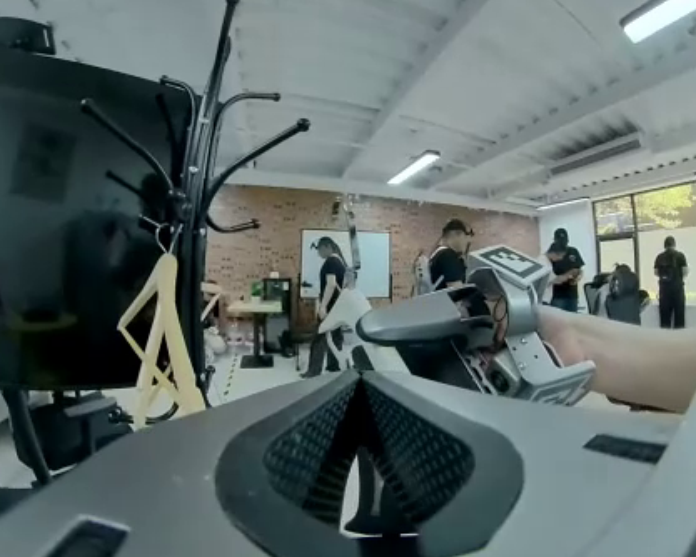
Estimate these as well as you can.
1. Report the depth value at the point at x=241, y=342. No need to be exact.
3.3 m.
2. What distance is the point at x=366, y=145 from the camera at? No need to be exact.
2.8 m.
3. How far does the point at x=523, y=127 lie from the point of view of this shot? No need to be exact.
2.4 m.
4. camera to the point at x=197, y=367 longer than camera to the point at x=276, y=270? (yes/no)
No.
